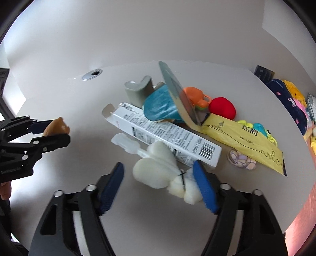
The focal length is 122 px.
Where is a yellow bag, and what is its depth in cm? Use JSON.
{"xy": [243, 138], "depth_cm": 12.4}
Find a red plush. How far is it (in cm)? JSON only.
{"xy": [222, 107], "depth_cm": 17.0}
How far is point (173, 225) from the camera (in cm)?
9.9
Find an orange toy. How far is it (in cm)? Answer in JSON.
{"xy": [195, 96], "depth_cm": 17.3}
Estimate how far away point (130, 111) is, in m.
0.154
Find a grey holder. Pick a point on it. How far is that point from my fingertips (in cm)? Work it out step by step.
Where the fingertips would meet: pixel (159, 166), depth ≈ 12.9 cm
Grey holder: pixel (138, 92), depth ≈ 13.7 cm
Ahead = object depth − fingertip depth = 13.7 − 12.9 = 0.8 cm
Right of the fingertips ≈ -2.5 cm
Down from the fingertips ≈ -8.4 cm
Total distance = √(ahead² + right² + down²) = √(0.8² + (-2.5)² + (-8.4)²) = 8.8 cm
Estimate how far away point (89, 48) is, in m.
0.244
